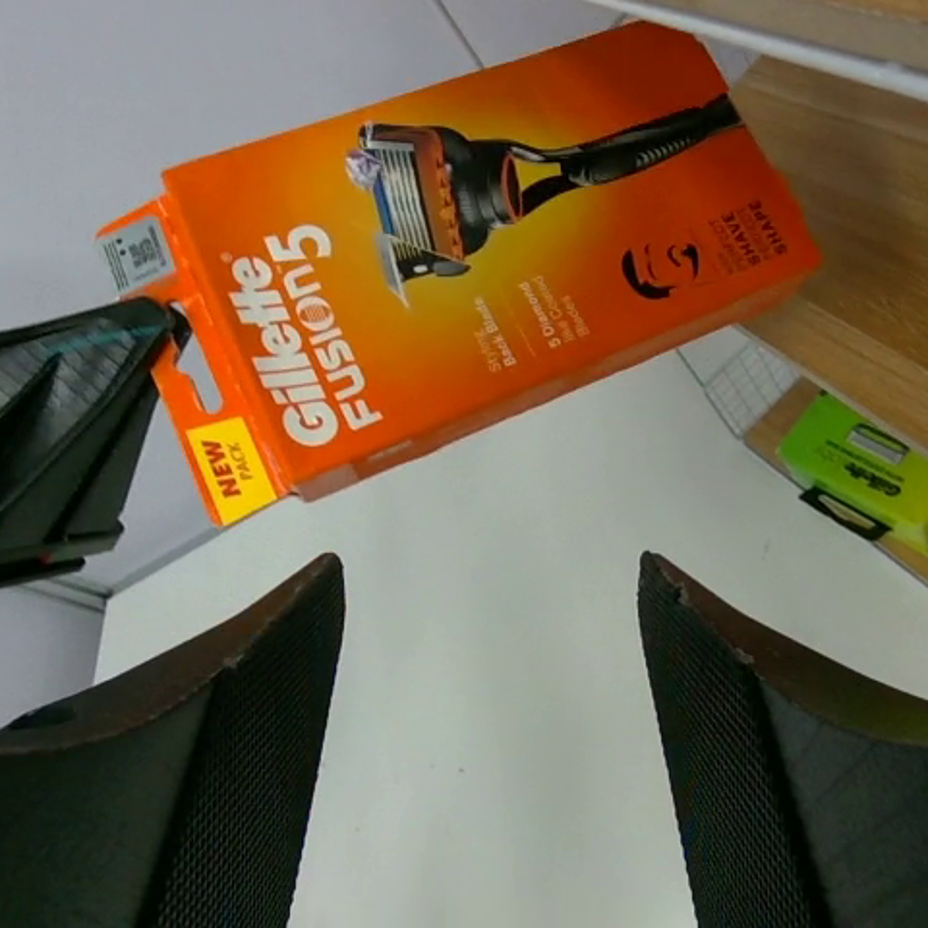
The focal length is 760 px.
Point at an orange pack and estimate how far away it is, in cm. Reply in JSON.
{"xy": [403, 271], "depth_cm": 21.3}
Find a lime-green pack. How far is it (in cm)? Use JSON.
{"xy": [836, 453], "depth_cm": 44.8}
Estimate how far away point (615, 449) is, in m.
0.627
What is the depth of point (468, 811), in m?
0.560
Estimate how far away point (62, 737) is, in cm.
6.4
